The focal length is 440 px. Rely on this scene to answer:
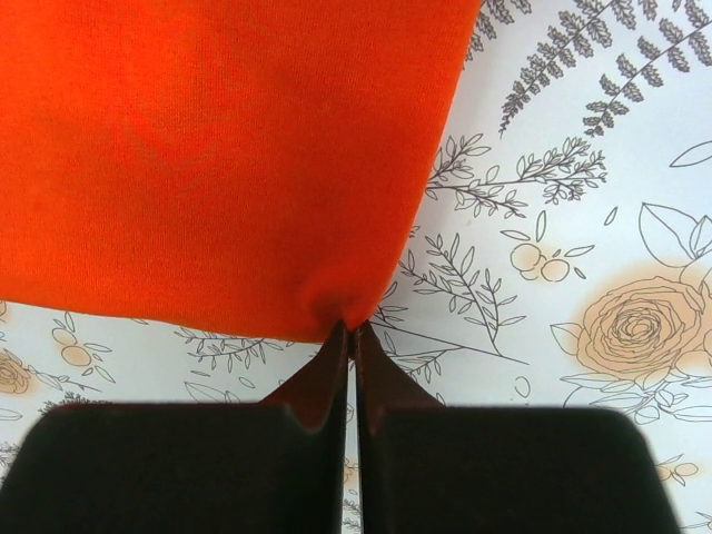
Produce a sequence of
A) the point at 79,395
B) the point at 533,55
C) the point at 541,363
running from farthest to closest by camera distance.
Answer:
the point at 79,395
the point at 541,363
the point at 533,55

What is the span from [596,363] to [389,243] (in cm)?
8.6

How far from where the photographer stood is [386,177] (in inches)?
4.75

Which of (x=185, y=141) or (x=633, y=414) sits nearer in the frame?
(x=185, y=141)

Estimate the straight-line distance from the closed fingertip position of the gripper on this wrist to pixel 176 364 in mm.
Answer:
75

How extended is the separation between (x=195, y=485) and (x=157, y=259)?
12.0cm

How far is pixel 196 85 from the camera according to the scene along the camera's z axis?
112 millimetres

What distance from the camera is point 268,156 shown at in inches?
4.73

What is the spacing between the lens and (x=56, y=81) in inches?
4.48

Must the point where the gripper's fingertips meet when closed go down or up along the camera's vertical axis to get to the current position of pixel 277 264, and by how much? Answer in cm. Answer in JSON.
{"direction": "up", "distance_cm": 2.2}

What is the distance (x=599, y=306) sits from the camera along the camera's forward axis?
13.8 cm

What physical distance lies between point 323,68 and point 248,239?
0.05 m

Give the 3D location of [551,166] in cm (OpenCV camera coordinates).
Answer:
(5.3, -2.9, 11.8)

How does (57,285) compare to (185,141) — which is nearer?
(185,141)

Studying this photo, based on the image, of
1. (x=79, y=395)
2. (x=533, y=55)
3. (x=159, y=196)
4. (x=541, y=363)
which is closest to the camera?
(x=533, y=55)

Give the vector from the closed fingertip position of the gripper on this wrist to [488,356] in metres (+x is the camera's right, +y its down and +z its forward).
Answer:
(0.048, 0.011, 0.004)

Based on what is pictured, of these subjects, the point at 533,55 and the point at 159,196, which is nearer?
the point at 533,55

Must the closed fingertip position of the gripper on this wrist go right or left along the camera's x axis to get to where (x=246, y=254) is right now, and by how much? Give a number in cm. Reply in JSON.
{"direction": "left", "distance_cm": 3.3}

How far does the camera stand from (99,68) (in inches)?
4.40

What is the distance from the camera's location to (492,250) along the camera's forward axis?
13.2 centimetres

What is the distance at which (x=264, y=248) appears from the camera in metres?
0.13

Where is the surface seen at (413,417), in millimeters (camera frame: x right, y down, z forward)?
(4, 11, 33)

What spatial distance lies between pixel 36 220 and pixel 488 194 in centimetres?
13.7

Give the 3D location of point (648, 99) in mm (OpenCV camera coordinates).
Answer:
(72, -43, 107)

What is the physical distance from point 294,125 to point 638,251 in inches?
4.15

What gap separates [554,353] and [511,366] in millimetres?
15

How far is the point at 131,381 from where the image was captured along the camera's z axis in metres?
0.18
